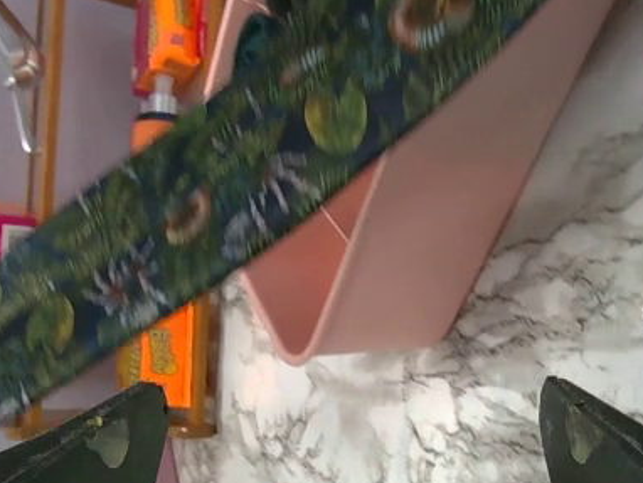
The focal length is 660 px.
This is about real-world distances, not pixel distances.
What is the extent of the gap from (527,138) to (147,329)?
18.0 cm

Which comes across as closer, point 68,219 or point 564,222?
point 68,219

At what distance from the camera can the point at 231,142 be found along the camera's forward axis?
198 millimetres

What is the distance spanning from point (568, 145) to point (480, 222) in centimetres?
5.1

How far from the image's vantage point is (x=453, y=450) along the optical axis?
0.327 meters

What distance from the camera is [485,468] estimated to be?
306 millimetres

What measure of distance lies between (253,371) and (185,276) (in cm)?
38.1

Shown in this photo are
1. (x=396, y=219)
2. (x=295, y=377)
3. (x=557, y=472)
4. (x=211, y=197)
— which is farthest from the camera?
(x=295, y=377)

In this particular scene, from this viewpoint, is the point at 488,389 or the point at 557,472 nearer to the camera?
the point at 557,472

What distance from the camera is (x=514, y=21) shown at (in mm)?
171

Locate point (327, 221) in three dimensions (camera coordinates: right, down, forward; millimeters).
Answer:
(4, -12, 407)

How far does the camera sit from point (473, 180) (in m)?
0.285

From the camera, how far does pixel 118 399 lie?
134 mm

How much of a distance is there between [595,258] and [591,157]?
43 mm

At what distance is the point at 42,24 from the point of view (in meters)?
0.701

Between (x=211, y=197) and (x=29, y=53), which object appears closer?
(x=211, y=197)

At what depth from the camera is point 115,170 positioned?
0.696 ft

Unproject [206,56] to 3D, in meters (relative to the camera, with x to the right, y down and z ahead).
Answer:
(-0.112, -0.181, 0.683)

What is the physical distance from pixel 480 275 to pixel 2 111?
659 mm

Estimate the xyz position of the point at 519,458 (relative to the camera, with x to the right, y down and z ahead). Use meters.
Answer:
(0.090, 0.099, 0.288)

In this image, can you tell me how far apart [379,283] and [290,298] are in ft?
0.287

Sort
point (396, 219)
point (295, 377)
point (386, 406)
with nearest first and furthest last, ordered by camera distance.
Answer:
1. point (396, 219)
2. point (386, 406)
3. point (295, 377)

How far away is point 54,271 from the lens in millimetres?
215
